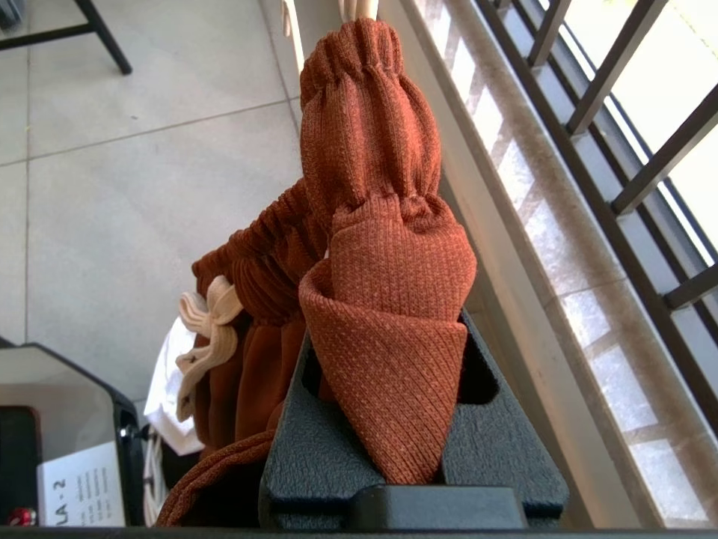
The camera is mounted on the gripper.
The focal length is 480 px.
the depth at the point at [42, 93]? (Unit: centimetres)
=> around 117.2 cm
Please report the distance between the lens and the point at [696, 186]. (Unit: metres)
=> around 0.545 m
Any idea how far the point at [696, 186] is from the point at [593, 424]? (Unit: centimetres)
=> around 30.9 cm
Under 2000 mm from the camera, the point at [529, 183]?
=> yes
